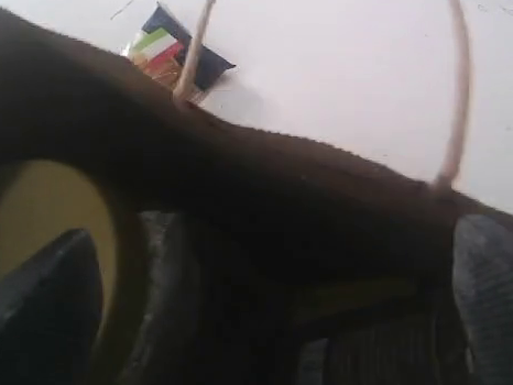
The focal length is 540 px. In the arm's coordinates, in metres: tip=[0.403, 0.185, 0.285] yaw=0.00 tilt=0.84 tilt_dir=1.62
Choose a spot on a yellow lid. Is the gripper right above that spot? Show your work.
Yellow lid: pixel (35, 211)
Going straight down, the gripper lands at: (278, 363)
Offset right in the image ≈ -0.080 m
Offset up in the image ≈ 0.031 m
Image right, in the arm's axes = (cos(yaw), sin(yaw)) = (cos(0.00), sin(0.00)) = (1.000, 0.000)
Image up, in the arm's axes = (-sin(yaw), cos(yaw)) = (0.000, 1.000)
Move = offset right × image right + offset up × image up = -0.080 × (1.000, 0.000) + 0.031 × (0.000, 1.000) = (-0.080, 0.031) m
Goal = tip + move = (0.403, 0.185) + (-0.080, 0.031) = (0.323, 0.216) m
Distance to move = √((-0.080)² + 0.031²) = 0.086 m
Lined up (within 0.02 m)? 0.086 ≥ 0.02, so no
